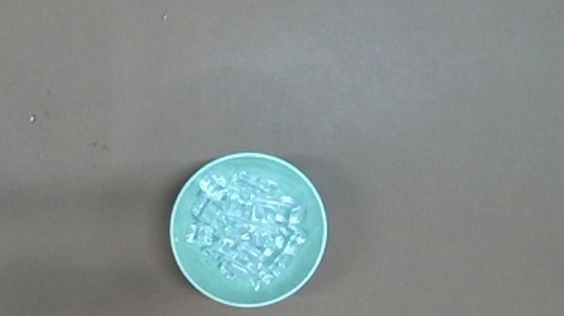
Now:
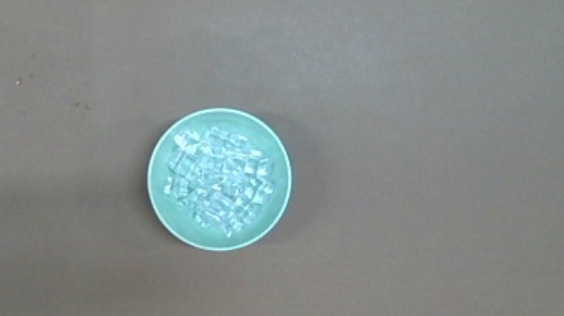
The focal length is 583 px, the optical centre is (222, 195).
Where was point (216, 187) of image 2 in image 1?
[244, 237]
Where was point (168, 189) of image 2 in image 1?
[192, 237]
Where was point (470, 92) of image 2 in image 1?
[520, 134]
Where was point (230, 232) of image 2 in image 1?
[258, 286]
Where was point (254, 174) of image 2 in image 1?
[285, 222]
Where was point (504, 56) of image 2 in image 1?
[558, 96]
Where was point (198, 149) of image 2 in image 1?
[225, 195]
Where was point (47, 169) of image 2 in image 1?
[61, 213]
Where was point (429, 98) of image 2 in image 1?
[476, 140]
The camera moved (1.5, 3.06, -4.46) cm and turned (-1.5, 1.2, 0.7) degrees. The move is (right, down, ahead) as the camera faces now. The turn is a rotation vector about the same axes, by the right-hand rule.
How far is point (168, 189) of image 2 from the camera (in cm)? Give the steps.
In image 1: (192, 237)
Lens distortion: small
With the camera's turn undone = (192, 237) rotated by (1.5, -1.2, -0.7) degrees = (180, 222)
Disparity in y = 222 − 189 = 33 px
Pixels from centre = 222 − 195 = 27 px
Depth = (focal length × move down − pixels from centre × move ahead) ÷ disparity = (583 × 3.06 − 27 × (-4.46)) ÷ 33 = (1783.98 − (-120.42)) ÷ 33 = 1904.4 ÷ 33 = 57.7 cm
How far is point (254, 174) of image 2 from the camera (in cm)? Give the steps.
In image 1: (285, 222)
Lens distortion: small
With the camera's turn undone = (285, 222) rotated by (1.5, -1.2, -0.7) degrees = (273, 206)
Disparity in y = 206 − 174 = 32 px
Pixels from centre = 206 − 195 = 11 px
Depth = (focal length × move down − pixels from centre × move ahead) ÷ disparity = (583 × 3.06 − 11 × (-4.46)) ÷ 32 = (1783.98 − (-49.06)) ÷ 32 = 1833.04 ÷ 32 = 57.3 cm
